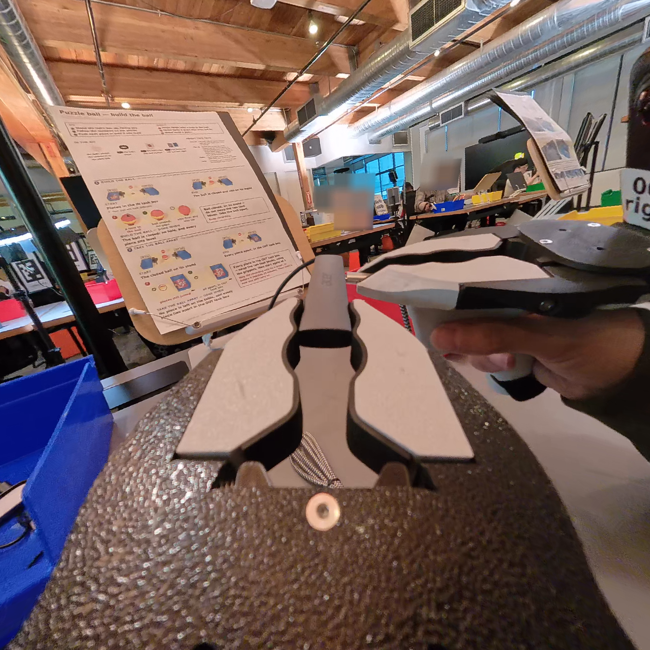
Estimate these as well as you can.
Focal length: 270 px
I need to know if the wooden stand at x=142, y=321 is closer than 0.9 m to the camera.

yes

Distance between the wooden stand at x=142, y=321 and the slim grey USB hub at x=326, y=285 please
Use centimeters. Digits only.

38.1

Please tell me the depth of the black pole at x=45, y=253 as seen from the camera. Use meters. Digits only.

0.633

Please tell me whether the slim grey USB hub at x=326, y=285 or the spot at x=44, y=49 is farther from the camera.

spot at x=44, y=49

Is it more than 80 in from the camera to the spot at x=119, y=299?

no

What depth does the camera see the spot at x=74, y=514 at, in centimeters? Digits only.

21.3

